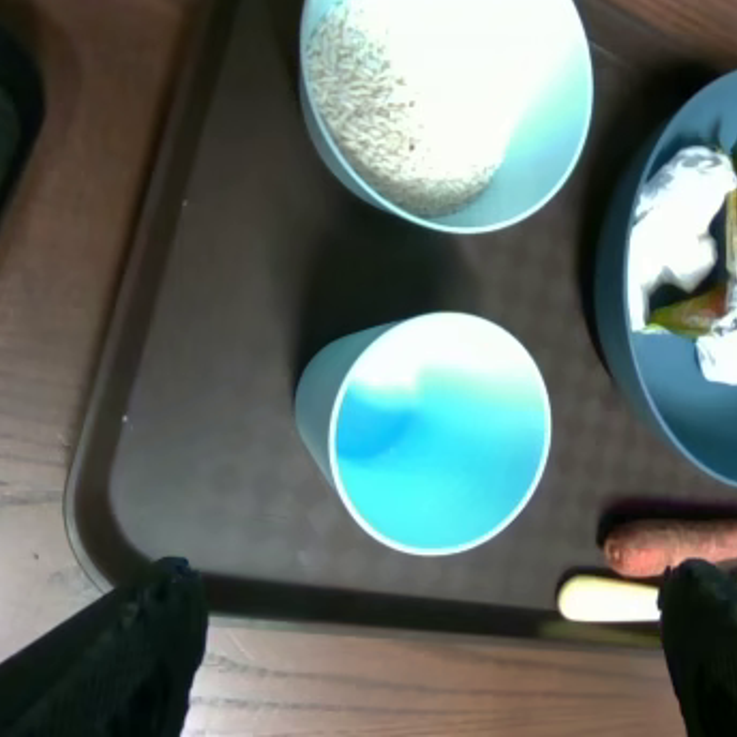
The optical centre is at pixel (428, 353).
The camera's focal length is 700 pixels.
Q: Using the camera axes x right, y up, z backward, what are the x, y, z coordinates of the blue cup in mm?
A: (-4, -18, -295)
